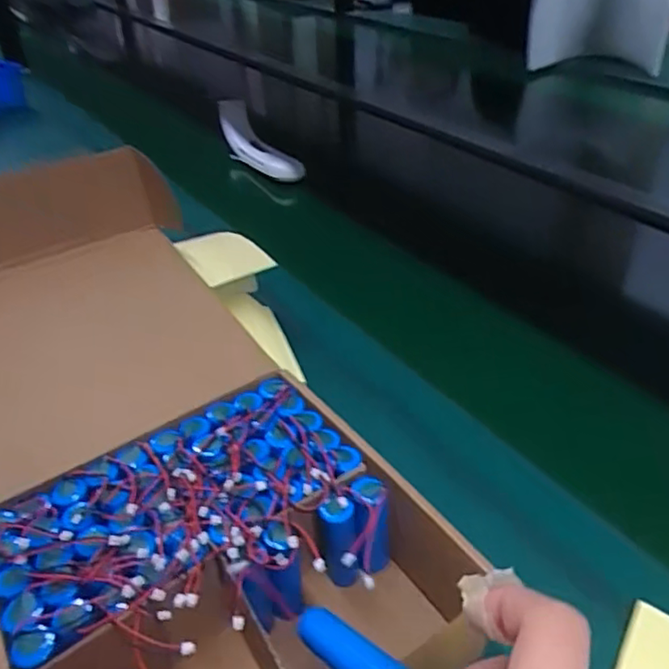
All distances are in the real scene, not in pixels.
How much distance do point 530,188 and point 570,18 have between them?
0.409 meters

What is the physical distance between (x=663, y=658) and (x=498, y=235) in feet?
3.808

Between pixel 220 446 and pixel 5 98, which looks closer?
pixel 220 446

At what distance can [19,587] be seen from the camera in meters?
0.293

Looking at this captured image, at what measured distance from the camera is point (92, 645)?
0.276m

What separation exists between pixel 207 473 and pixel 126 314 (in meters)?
0.208

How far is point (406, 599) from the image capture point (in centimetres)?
35.0

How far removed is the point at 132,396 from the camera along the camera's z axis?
1.636 ft

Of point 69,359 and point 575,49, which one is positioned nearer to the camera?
point 69,359

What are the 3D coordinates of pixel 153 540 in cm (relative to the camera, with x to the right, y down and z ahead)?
(-9.1, 10.3, 30.6)

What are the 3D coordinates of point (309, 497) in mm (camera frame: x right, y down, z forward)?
(-14, 87, 327)

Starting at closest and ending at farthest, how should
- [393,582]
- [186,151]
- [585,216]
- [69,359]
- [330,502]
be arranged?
[330,502] < [393,582] < [69,359] < [186,151] < [585,216]

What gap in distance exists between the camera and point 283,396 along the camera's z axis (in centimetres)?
38.9

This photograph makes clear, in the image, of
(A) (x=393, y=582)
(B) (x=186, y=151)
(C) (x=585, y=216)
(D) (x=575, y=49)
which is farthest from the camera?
(D) (x=575, y=49)

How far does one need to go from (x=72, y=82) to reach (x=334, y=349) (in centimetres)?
101.0

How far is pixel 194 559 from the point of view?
296 mm

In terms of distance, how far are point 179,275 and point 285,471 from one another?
0.211 m

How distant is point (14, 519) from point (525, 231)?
1.208 meters

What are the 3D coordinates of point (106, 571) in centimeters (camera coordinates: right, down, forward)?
(-11.0, 11.4, 29.3)

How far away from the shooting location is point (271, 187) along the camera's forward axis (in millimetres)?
867

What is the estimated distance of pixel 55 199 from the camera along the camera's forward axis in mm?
490

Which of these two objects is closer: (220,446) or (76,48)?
(220,446)

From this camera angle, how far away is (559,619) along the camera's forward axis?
16.8 cm
